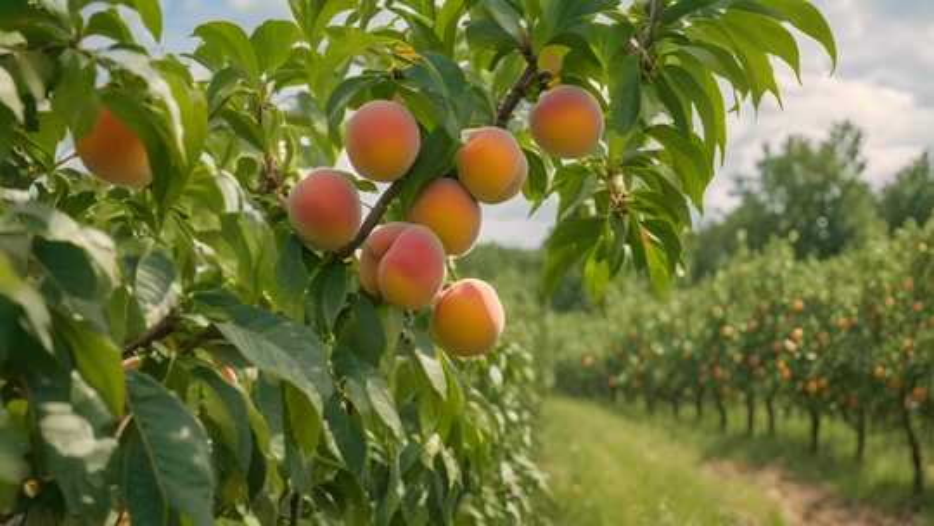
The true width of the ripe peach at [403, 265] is 0.08 m.
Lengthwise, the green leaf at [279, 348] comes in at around 0.13 m.
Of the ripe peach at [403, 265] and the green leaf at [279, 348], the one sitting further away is the ripe peach.
